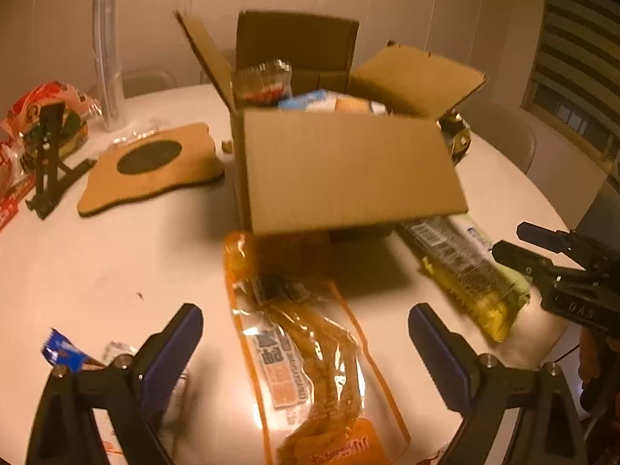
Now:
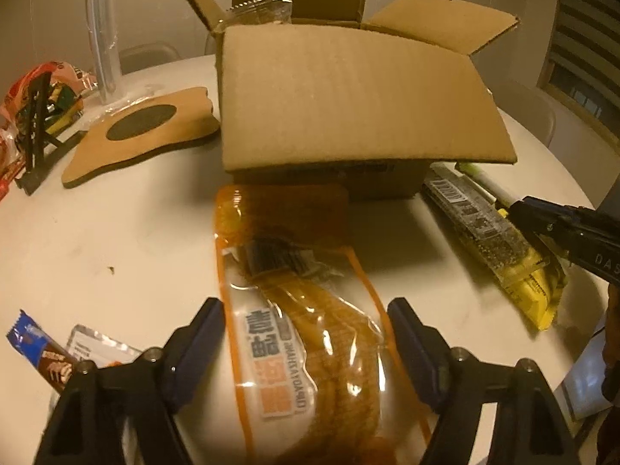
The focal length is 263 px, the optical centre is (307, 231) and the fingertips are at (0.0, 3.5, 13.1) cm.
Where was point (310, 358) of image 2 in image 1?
[306, 363]
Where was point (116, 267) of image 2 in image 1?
[144, 294]
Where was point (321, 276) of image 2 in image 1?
[310, 302]
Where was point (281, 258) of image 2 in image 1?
[279, 289]
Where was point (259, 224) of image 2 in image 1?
[260, 263]
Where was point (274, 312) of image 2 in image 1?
[277, 330]
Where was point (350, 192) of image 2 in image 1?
[331, 234]
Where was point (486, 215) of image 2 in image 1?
[463, 253]
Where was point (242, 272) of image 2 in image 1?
[250, 301]
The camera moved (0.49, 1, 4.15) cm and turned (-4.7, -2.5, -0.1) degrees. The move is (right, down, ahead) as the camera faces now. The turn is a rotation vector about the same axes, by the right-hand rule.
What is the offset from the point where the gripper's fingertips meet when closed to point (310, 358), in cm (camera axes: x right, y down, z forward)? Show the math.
Match in image 1: (306, 363)
Lens distortion: too large to triangulate
Depth by eye ≈ 10.2 cm
Right of the camera ≈ 0.1 cm
Down from the camera ≈ 5.4 cm
From the fingertips = (right, down, depth) - fingertips = (0.1, 5.4, 10.2) - (0.0, 3.5, 13.1) = (0.1, 1.9, -2.9) cm
Would closing now pinch that exact spot? maybe
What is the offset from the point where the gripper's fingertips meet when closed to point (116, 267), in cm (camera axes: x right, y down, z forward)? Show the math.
Match in image 1: (144, 294)
Lens distortion: too large to triangulate
Depth by eye ≈ 13.3 cm
Right of the camera ≈ -12.0 cm
Down from the camera ≈ 2.3 cm
From the fingertips = (right, down, depth) - fingertips = (-12.0, 2.3, 13.3) - (0.0, 3.5, 13.1) = (-12.0, -1.2, 0.2) cm
Would closing now pinch that exact spot? no
